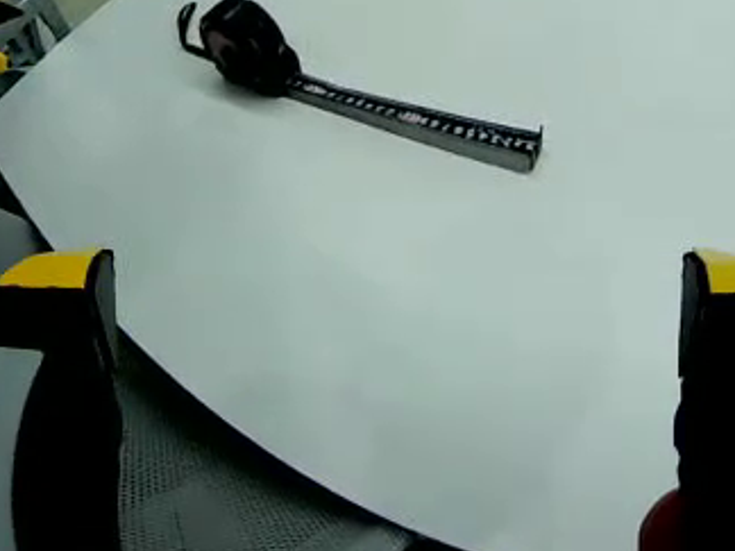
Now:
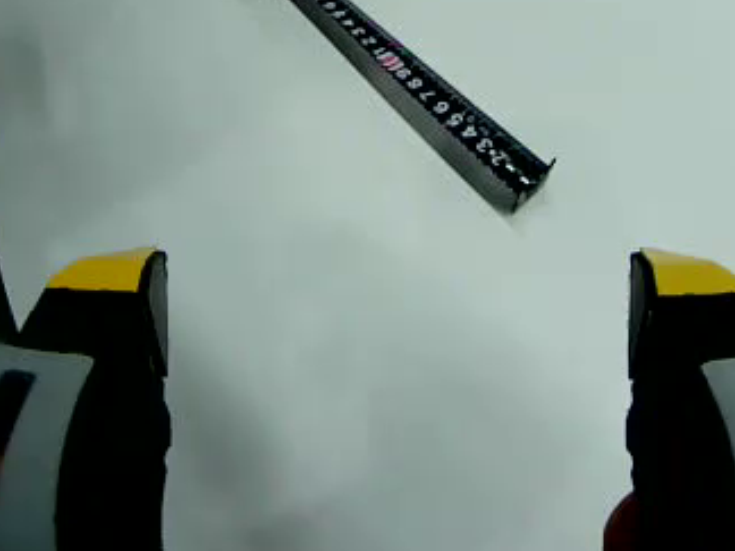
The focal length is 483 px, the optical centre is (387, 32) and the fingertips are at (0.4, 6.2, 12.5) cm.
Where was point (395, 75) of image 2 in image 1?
[419, 124]
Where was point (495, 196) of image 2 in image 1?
[515, 166]
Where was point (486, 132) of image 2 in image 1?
[493, 131]
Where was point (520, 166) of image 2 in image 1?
[524, 140]
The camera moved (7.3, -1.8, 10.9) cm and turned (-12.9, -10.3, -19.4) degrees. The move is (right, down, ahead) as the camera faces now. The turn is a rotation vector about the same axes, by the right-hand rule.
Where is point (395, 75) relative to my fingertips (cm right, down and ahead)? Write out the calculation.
Match in image 1: (419, 124)
Lens distortion: small
Corrected for the turn = (419, 124) rotated by (12.9, 10.3, 19.4) degrees = (491, 37)
Parallax in x = 491 − 395 = 96 px
Pixels from centre = 491 − 387 = 104 px
Depth = (focal length × move right − pixels from centre × move ahead) / parallax = (483 × 7.3 − 104 × 10.9) / 96 = (3525.9 − 1133.6) / 96 = 2392.3 / 96 = 24.9 cm
Right of the camera = (x − centre x) × depth / focal length = (395 − 387) × 24.9 / 483 = 0.4 cm
Down from the camera = (y − centre y) × depth / focal length = (75 − 32) × 24.9 / 483 = 2.2 cm
Offset = (right, down, depth) − fingertips = (0.4, 2.2, 24.9) − (0.4, 6.2, 12.5) = (0.0, -4.0, 12.4) cm
Between the fingers? no
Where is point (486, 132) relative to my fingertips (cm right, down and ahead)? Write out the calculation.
Match in image 1: (493, 131)
Lens distortion: small
Corrected for the turn = (493, 131) rotated by (12.9, 10.3, 19.4) degrees = (560, 70)
Parallax in x = 560 − 486 = 74 px
Pixels from centre = 560 − 387 = 173 px
Depth = (focal length × move right − pixels from centre × move ahead) / parallax = (483 × 7.3 − 173 × 10.9) / 74 = (3525.9 − 1885.7) / 74 = 1640.2 / 74 = 22.2 cm
Right of the camera ≈ 4.7 cm
Down from the camera ≈ 4.8 cm
Offset = (right, down, depth) − fingertips = (4.7, 4.8, 22.2) − (0.4, 6.2, 12.5) = (4.3, -1.4, 9.7) cm
Between the fingers? no
